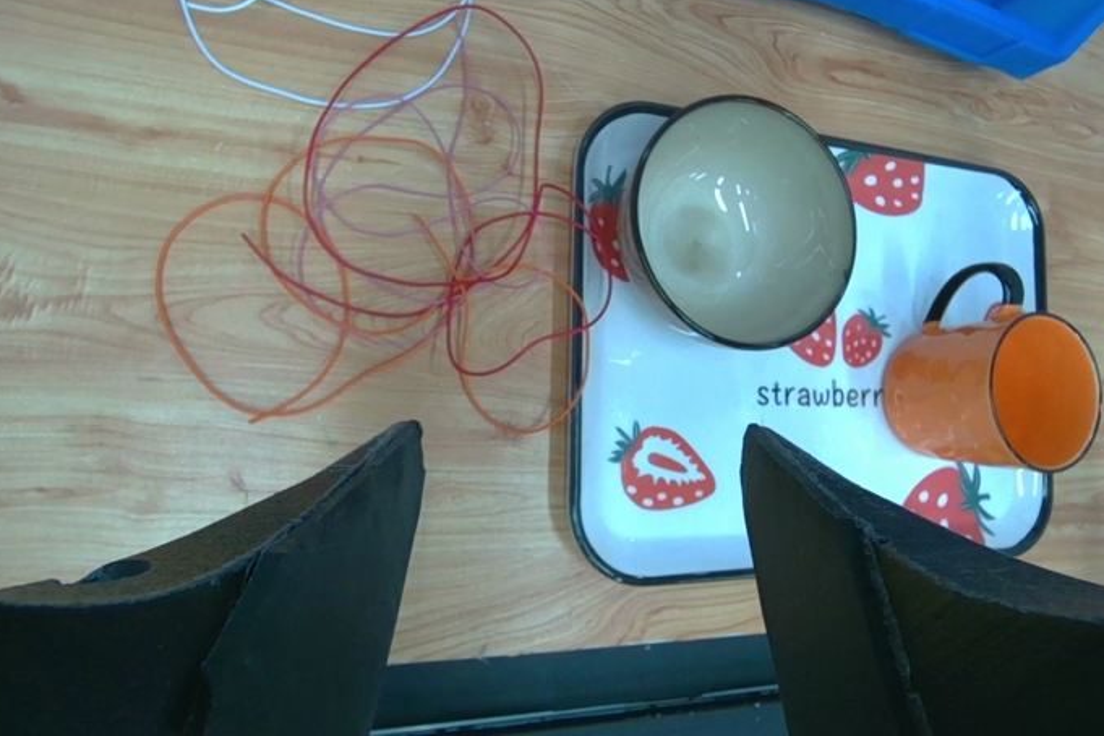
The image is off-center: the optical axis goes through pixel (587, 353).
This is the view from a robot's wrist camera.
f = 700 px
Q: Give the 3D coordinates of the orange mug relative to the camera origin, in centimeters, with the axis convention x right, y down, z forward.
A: (21.8, 1.6, 37.5)
